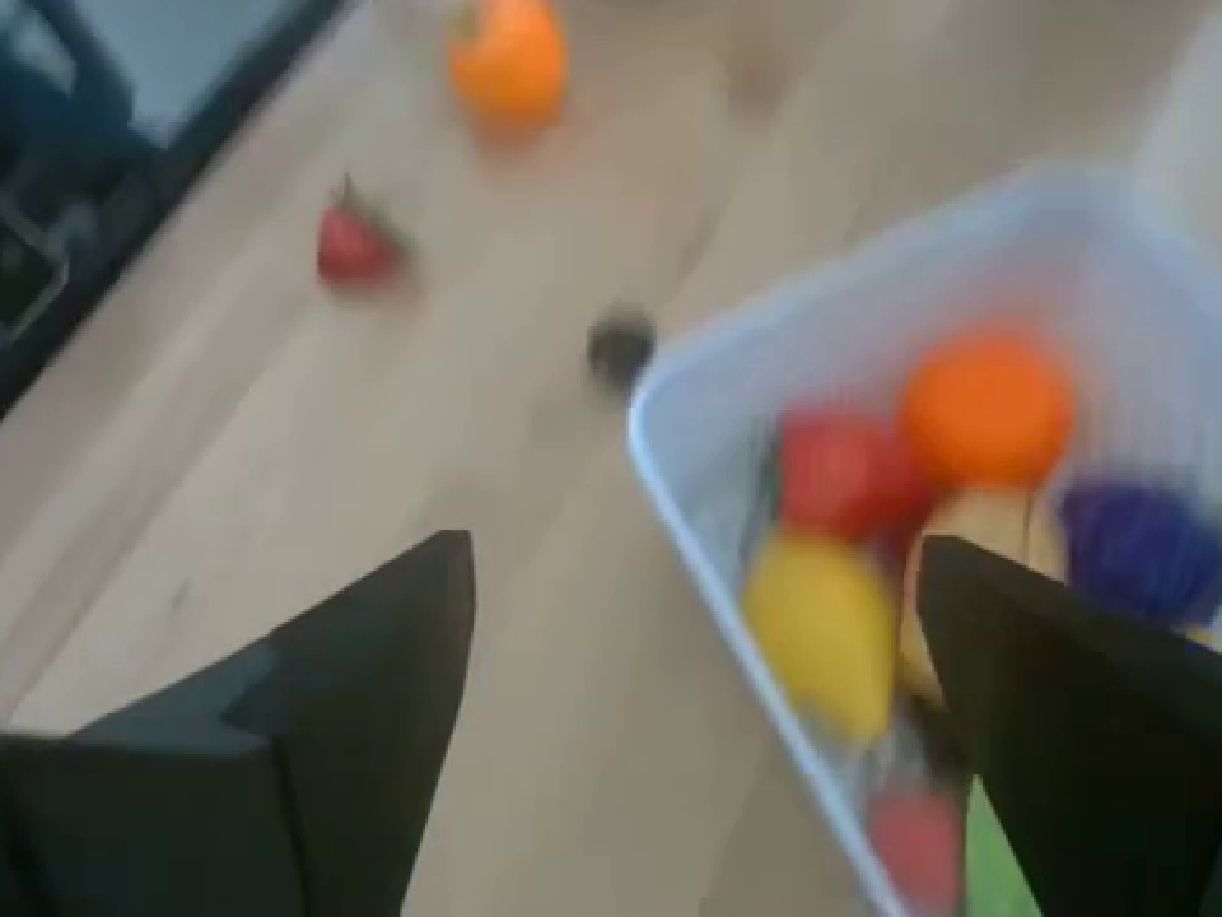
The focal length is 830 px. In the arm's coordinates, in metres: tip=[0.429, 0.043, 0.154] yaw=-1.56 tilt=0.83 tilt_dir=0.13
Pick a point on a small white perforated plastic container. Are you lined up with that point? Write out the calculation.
Small white perforated plastic container: at (1218, 408)
Where the gripper would land, going straight down: (710, 746)
Gap right in the picture ≈ 0.141 m
Gap up in the picture ≈ 0.078 m
Picture right, in the arm's axes = (cos(yaw), sin(yaw)) = (cos(-1.56), sin(-1.56)) = (0.011, -1.000)
Picture up, in the arm's axes = (-sin(yaw), cos(yaw)) = (1.000, 0.011)
Move = gap right × picture right + gap up × picture up = 0.141 × (0.011, -1.000) + 0.078 × (1.000, 0.011) = (0.080, -0.140) m
Target = tip + move = (0.429, 0.043) + (0.080, -0.140) = (0.509, -0.097) m
Distance to move = √(0.080² + (-0.140)²) = 0.161 m
Lined up (within 0.02 m)? 0.161 ≥ 0.02, so no
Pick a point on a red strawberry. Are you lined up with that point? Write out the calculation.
Red strawberry: at (357, 240)
Where the gripper would land, going straight down: (710, 746)
Gap right in the picture ≈ -0.129 m
Gap up in the picture ≈ 0.185 m
Picture right, in the arm's axes = (cos(yaw), sin(yaw)) = (cos(-1.56), sin(-1.56)) = (0.011, -1.000)
Picture up, in the arm's axes = (-sin(yaw), cos(yaw)) = (1.000, 0.011)
Move = gap right × picture right + gap up × picture up = -0.129 × (0.011, -1.000) + 0.185 × (1.000, 0.011) = (0.184, 0.131) m
Target = tip + move = (0.429, 0.043) + (0.184, 0.131) = (0.613, 0.174) m
Distance to move = √(0.184² + 0.131²) = 0.226 m
Lined up (within 0.02 m)? 0.226 ≥ 0.02, so no
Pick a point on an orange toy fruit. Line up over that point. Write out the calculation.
Orange toy fruit: at (991, 390)
Where the gripper would land, going straight down: (710, 746)
Gap right in the picture ≈ 0.089 m
Gap up in the picture ≈ 0.095 m
Picture right, in the arm's axes = (cos(yaw), sin(yaw)) = (cos(-1.56), sin(-1.56)) = (0.011, -1.000)
Picture up, in the arm's axes = (-sin(yaw), cos(yaw)) = (1.000, 0.011)
Move = gap right × picture right + gap up × picture up = 0.089 × (0.011, -1.000) + 0.095 × (1.000, 0.011) = (0.096, -0.088) m
Target = tip + move = (0.429, 0.043) + (0.096, -0.088) = (0.525, -0.045) m
Distance to move = √(0.096² + (-0.088)²) = 0.130 m
Already lined up (within 0.02 m)? 0.130 ≥ 0.02, so no
